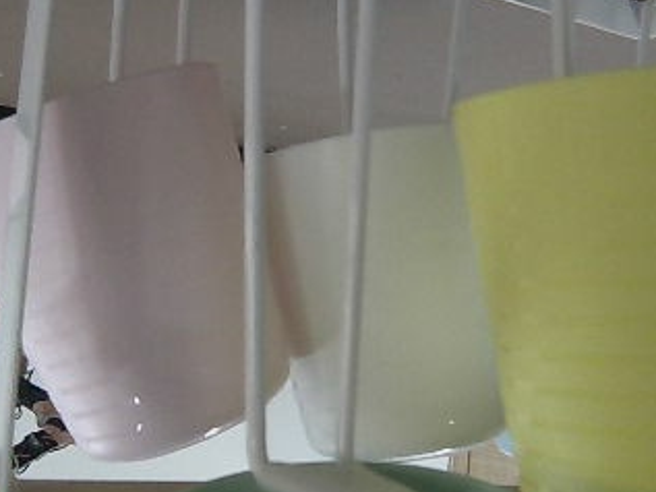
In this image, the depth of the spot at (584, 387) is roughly 17.9 cm.
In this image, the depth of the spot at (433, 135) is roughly 23.9 cm.
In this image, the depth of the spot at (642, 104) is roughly 16.6 cm.
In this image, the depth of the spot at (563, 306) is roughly 17.9 cm.
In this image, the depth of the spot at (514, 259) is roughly 18.7 cm.
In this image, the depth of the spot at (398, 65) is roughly 45.2 cm.
